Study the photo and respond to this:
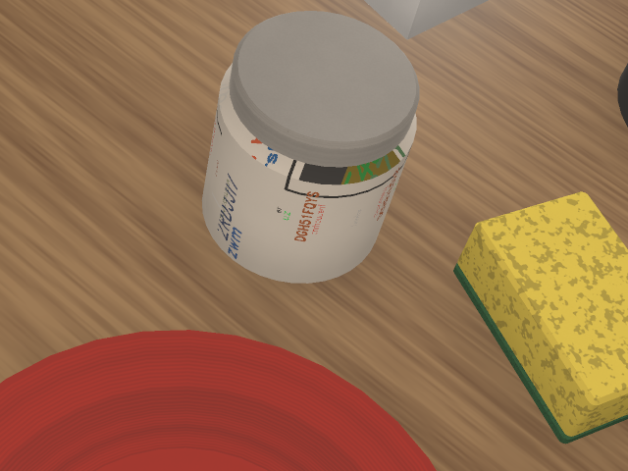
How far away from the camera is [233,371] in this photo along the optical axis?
45.9 cm

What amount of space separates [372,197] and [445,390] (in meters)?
0.09

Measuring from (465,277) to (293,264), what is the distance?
86mm

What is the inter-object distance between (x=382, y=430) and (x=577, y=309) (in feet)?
0.33

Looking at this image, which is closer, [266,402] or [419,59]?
[266,402]

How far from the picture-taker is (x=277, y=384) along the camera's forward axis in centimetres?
46.0

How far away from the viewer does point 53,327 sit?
472mm

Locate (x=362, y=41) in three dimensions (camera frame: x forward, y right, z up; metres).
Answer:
(0.470, 0.020, 0.082)

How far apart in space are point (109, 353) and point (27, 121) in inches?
5.70

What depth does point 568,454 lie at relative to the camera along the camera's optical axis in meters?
0.48

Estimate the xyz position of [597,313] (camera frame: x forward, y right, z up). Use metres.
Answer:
(0.481, 0.122, -0.034)

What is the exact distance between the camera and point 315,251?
48.3 centimetres

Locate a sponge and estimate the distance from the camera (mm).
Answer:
[556,308], 479 mm

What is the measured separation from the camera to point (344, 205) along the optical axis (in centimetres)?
46.0

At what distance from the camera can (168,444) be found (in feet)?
1.46

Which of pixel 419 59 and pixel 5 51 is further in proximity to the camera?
pixel 419 59

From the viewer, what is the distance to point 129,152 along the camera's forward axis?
537 millimetres

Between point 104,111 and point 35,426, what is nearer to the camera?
point 35,426
